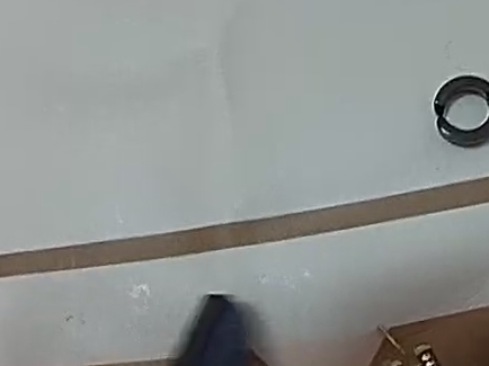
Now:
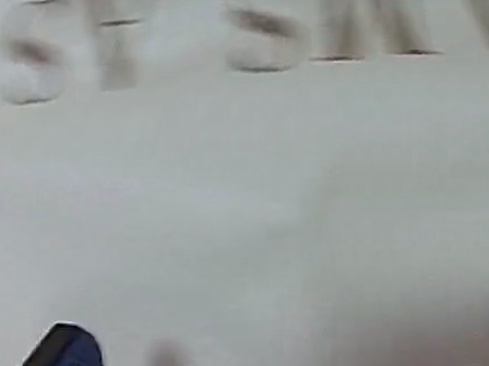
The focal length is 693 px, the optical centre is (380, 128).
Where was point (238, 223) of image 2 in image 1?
[155, 58]
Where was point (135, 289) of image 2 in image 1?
[56, 134]
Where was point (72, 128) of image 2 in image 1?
out of view
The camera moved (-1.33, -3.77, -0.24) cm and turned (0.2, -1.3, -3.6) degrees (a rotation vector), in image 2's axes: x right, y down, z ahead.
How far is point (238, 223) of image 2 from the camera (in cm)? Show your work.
In image 1: (155, 58)
Lens distortion: too large to triangulate
Depth: about 14.6 cm
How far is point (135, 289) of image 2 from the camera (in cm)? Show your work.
In image 1: (56, 134)
Lens distortion: too large to triangulate
Depth: about 14.1 cm
